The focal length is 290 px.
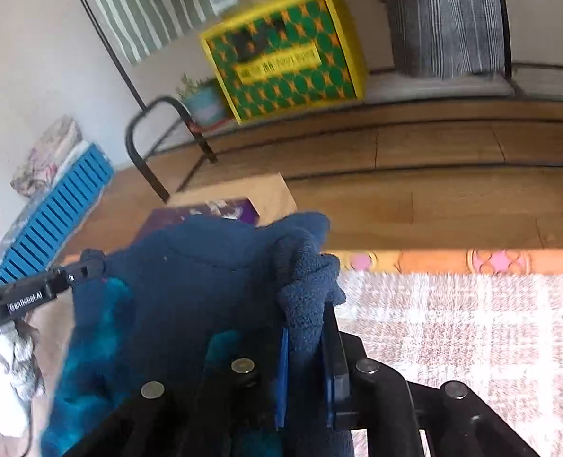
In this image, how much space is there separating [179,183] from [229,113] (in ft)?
1.759

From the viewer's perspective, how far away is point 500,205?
536mm

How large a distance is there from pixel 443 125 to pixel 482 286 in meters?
0.799

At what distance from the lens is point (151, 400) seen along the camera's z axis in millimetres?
65

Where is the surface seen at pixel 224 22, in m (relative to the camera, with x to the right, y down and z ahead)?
(-0.136, -0.461, 0.528)

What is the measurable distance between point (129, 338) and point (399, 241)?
0.549 m

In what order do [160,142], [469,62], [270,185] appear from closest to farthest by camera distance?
[469,62] < [270,185] < [160,142]

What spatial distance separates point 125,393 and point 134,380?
0.015 meters

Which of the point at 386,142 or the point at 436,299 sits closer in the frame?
the point at 436,299

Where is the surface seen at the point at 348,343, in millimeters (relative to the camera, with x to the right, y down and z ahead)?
(23, 40, 94)

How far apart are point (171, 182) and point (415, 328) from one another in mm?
1288

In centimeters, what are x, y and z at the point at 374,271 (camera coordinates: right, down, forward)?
(7.0, 3.2, 21.1)

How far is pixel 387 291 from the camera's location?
19.5 centimetres

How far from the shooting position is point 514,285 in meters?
0.152

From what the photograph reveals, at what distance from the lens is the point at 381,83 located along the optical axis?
62.2 centimetres

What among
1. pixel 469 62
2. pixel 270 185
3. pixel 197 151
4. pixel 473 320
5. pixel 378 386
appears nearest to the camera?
pixel 378 386

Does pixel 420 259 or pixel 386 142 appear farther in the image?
pixel 386 142

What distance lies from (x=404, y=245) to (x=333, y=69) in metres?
0.406

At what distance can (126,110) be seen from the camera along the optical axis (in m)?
1.391

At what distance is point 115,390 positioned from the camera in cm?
18.5

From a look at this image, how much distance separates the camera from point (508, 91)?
439 millimetres

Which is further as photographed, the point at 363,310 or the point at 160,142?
the point at 160,142

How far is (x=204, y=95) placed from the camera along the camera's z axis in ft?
2.455
